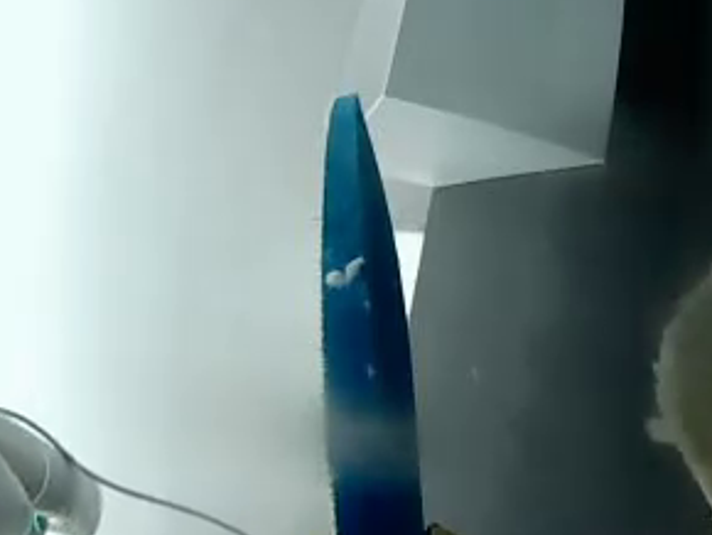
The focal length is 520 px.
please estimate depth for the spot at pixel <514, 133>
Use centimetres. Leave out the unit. 28.7
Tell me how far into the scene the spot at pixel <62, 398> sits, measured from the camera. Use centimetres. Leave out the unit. 131.9
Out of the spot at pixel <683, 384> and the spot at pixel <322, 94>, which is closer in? spot at pixel <683, 384>
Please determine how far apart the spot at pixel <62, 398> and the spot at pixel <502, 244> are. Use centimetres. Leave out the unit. 138.9
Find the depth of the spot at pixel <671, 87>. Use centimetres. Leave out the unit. 23.3
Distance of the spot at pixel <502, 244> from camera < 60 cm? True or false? true
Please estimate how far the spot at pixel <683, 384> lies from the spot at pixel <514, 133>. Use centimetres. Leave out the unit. 22.1
